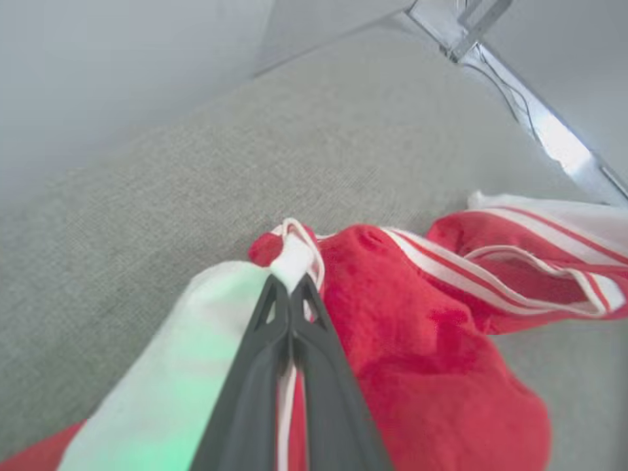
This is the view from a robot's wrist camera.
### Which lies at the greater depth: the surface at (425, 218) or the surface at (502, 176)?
the surface at (502, 176)

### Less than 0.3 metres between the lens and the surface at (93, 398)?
yes

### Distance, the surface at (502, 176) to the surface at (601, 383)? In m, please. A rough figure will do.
0.20 metres

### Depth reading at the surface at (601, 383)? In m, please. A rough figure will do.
0.28 metres

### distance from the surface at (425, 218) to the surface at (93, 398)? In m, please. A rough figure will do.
0.23 metres

